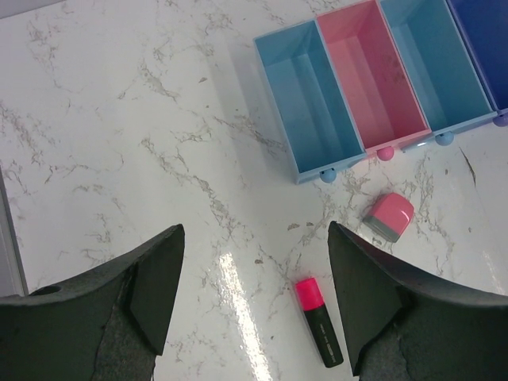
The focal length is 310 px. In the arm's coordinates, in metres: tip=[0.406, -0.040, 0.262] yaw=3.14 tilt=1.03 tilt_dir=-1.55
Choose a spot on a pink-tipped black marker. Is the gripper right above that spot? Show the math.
Pink-tipped black marker: at (307, 289)
Going straight down, the gripper lands at: (265, 235)
Gap right in the picture ≈ 0.050 m
Gap up in the picture ≈ -0.063 m
Picture right, in the arm's axes = (cos(yaw), sin(yaw)) = (cos(3.14), sin(3.14)) = (-1.000, 0.002)
Picture up, in the arm's axes = (-sin(yaw), cos(yaw)) = (-0.002, -1.000)
Move = gap right * picture right + gap up * picture up = 0.050 * (-1.000, 0.002) + (-0.063) * (-0.002, -1.000) = (-0.050, 0.063) m
Goal = tip + move = (0.406, -0.040) + (-0.050, 0.063) = (0.356, 0.023) m
Distance to move = sqrt((-0.050)^2 + 0.063^2) = 0.080 m
Lined up (within 0.02 m)? 0.080 >= 0.02, so no
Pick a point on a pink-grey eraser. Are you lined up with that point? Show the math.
Pink-grey eraser: at (390, 214)
Going straight down, the gripper lands at: (265, 235)
Gap right in the picture ≈ 0.152 m
Gap up in the picture ≈ 0.024 m
Picture right, in the arm's axes = (cos(yaw), sin(yaw)) = (cos(3.14), sin(3.14)) = (-1.000, 0.002)
Picture up, in the arm's axes = (-sin(yaw), cos(yaw)) = (-0.002, -1.000)
Move = gap right * picture right + gap up * picture up = 0.152 * (-1.000, 0.002) + 0.024 * (-0.002, -1.000) = (-0.152, -0.024) m
Goal = tip + move = (0.406, -0.040) + (-0.152, -0.024) = (0.254, -0.064) m
Distance to move = sqrt((-0.152)^2 + (-0.024)^2) = 0.154 m
Lined up (within 0.02 m)? 0.154 >= 0.02, so no
